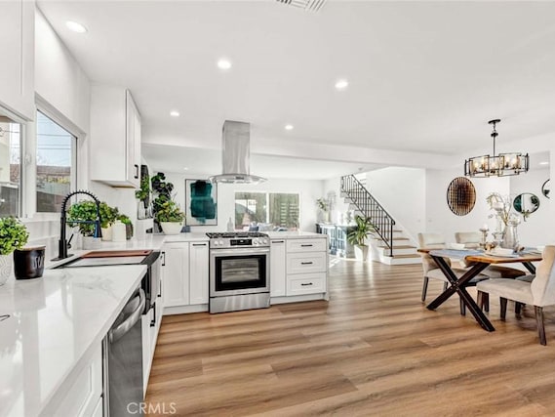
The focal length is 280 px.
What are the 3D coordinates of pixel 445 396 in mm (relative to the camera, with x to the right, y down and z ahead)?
(1078, 1216, 1842)

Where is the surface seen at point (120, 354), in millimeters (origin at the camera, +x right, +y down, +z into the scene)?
(-702, 652, 1198)

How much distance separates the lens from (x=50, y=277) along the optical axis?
127 cm

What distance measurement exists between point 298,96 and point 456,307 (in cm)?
325

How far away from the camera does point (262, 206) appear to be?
390 inches

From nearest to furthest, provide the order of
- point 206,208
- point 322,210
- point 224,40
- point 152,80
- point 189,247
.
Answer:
1. point 224,40
2. point 152,80
3. point 189,247
4. point 206,208
5. point 322,210

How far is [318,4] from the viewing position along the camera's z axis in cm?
173

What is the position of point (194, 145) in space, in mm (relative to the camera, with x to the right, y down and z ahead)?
(-1363, -1036, 4449)

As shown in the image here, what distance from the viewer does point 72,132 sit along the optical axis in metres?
2.38

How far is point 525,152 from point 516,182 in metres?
3.26

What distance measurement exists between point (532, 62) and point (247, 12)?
8.35 feet

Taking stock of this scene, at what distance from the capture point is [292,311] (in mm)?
3378

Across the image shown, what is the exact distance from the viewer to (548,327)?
9.87 ft

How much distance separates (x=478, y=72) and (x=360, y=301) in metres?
2.86

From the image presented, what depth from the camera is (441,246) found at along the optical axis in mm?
4033

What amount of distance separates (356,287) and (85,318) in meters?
4.25

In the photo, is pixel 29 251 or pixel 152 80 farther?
pixel 152 80

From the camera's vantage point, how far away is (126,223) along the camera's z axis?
271 centimetres

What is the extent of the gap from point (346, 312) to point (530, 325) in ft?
6.06

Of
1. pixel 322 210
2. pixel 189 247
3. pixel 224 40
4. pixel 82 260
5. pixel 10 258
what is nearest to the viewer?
pixel 10 258

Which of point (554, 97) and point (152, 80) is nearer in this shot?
point (152, 80)

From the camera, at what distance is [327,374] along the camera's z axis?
2.05 metres

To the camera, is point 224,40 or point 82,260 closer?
point 82,260
